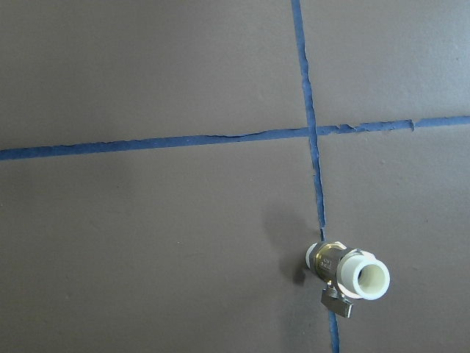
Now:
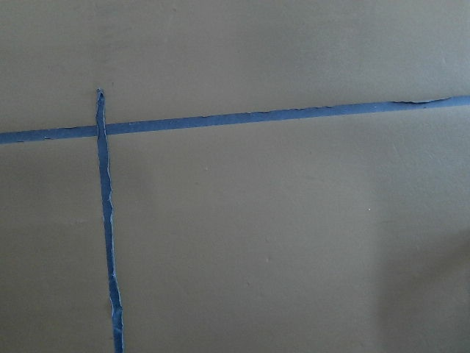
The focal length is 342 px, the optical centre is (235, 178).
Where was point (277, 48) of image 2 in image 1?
[84, 80]
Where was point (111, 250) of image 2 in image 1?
out of view
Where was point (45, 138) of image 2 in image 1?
out of view
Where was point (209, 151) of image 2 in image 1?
[5, 187]
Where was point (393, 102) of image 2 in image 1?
[206, 135]
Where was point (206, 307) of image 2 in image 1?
out of view
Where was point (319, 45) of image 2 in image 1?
[129, 78]
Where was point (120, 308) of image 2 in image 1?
out of view
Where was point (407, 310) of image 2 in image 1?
[215, 340]
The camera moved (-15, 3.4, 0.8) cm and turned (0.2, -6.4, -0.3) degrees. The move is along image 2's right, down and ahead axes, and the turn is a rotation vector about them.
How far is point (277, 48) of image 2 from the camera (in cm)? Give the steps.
In image 1: (84, 80)
Lens distortion: small
With the camera's turn undone = (84, 80) rotated by (-0.2, 6.4, 0.3) degrees = (128, 85)
Parallax in x = 128 - 277 = -149 px
Pixels from centre = 128 - 235 = -107 px
Depth = (focal length * move right - pixels from centre * move ahead) / parallax = (342 * (-15) - (-107) * 0.8) / (-149) = (-5130 - (-85.6)) / (-149) = -5044.4 / (-149) = 33.9 cm
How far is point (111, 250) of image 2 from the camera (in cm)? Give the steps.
In image 1: out of view, so can't triangulate
Depth by eye ≈ 31.1 cm
